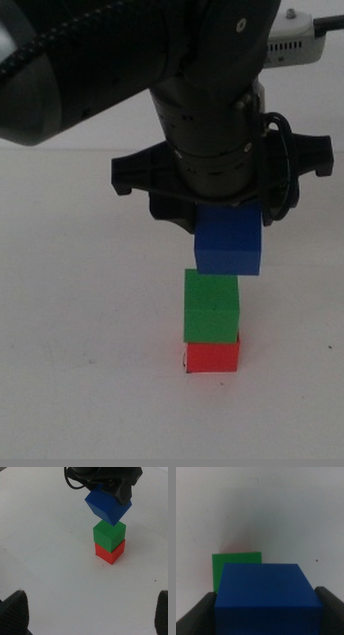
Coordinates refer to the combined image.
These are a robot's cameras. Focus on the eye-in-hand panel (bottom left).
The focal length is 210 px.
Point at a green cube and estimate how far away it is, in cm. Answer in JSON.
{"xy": [108, 534], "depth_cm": 42.5}
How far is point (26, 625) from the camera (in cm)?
11.7
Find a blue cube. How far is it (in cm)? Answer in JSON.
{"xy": [108, 506], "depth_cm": 31.0}
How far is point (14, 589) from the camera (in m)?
0.486
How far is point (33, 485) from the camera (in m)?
0.681
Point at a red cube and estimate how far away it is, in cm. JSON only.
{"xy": [109, 553], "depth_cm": 46.4}
